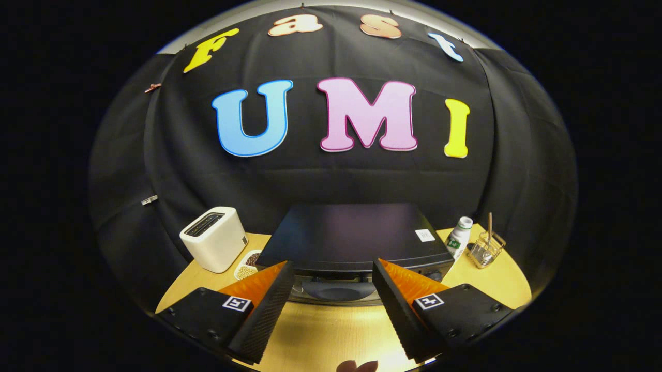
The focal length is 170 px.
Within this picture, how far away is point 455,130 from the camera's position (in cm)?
55.6

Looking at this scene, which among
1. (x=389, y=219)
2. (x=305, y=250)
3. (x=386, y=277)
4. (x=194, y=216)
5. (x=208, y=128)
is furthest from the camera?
(x=194, y=216)

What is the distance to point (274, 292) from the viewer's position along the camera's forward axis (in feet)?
0.286

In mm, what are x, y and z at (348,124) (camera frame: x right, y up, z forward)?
(46, 275, 548)

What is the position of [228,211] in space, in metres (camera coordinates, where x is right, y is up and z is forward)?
(-0.346, -0.067, 0.467)

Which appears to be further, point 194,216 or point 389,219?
point 194,216

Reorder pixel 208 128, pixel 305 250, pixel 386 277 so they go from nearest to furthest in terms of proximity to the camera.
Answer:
1. pixel 386 277
2. pixel 305 250
3. pixel 208 128

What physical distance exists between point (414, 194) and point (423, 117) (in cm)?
36.9

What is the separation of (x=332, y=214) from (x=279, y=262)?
0.569ft

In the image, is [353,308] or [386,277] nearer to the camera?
[386,277]

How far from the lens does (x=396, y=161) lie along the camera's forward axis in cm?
60.6

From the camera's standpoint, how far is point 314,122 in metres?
0.539

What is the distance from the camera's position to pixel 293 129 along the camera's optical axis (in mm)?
545

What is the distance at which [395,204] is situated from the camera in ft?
1.306

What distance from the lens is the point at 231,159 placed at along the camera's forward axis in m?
0.573

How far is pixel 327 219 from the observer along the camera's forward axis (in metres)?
0.353

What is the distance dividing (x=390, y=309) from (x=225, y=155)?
0.729 meters

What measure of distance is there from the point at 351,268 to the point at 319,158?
464 mm

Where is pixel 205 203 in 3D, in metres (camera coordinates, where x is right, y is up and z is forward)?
(-0.627, -0.061, 0.641)

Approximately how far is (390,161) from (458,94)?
535mm

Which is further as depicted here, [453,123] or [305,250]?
[453,123]

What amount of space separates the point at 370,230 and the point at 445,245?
14.5cm

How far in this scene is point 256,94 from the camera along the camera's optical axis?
1.570 feet
